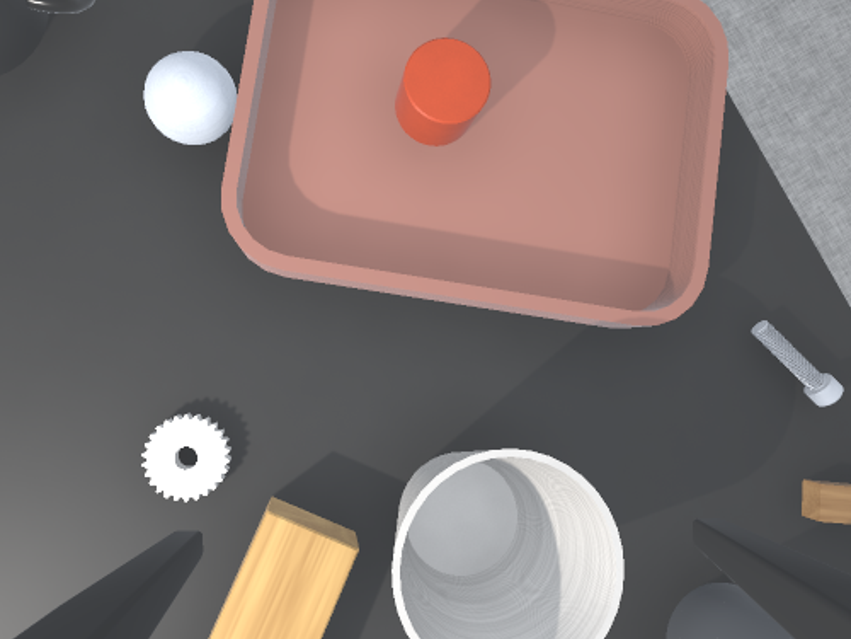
- up-down alignment to the block at pixel (274, 610), tool frame: Down: 8.6 cm.
- forward reach from fingertips to the bolt: 21.4 cm.
- fingertip-to-ball lateral offset: Left: 10.2 cm.
- required vertical TCP shift to the tray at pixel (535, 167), wrist frame: Up: 11.8 cm.
- fingertip offset to the cup at pixel (504, 568): Right: 4.3 cm / down: 8.1 cm / forward: 18.7 cm.
- side offset from the gripper to the gear: Left: 11.5 cm.
